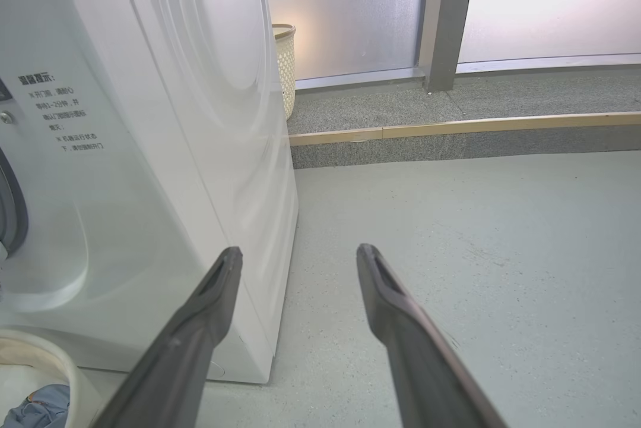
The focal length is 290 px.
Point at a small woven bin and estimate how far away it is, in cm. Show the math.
Location: (283, 28)
Opposite edges: (283, 23), (294, 99)
Span in the image = √((294 - 283)² + (99 - 23)²) = 77 px
Physical span ≈ 20.7 cm
Distance = focal length × physical span / span in the image = 290 × 20.7 / 77 = 78.0 cm
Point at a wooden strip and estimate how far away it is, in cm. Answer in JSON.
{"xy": [364, 134], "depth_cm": 85.6}
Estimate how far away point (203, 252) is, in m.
0.253
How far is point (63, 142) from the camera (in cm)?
17.8
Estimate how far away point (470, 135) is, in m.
0.829
